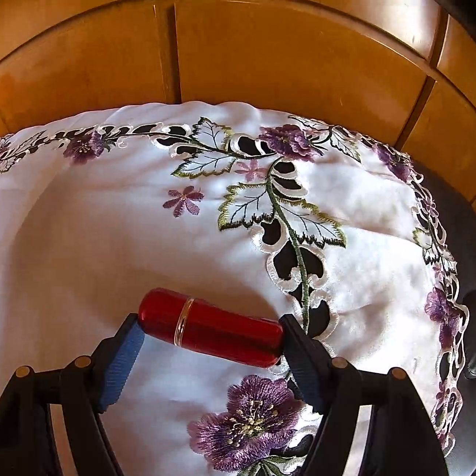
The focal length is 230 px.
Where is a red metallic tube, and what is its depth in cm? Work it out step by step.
Pixel: (179, 319)
Edges: (203, 353), (217, 307)
Span in pixels = √((217 - 203)² + (353 - 307)²) = 48 px
Actual span ≈ 2.2 cm
Distance from the camera = focal length · actual span / span in pixels = 230 · 2.2 / 48 = 10.5 cm
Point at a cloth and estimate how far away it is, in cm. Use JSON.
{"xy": [230, 205], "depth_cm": 15.2}
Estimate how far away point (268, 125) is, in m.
0.199
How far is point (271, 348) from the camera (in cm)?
9.4
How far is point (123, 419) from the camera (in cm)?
9.0
